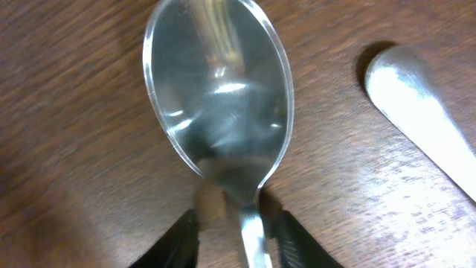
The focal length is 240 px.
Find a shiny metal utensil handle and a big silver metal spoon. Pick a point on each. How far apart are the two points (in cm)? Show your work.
Shiny metal utensil handle: pixel (253, 237), depth ≈ 9.7 cm
Big silver metal spoon: pixel (217, 71), depth ≈ 8.2 cm
Offset in the image plane ≈ 6.4 cm
Depth offset = 9.7 − 8.2 = 1.5 cm
Straight-line distance = √(offset in the image plane² + depth offset²) = √(6.4² + 1.5²) = 6.6 cm
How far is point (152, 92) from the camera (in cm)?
8.6
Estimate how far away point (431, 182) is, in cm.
9.3
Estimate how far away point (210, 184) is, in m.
0.10
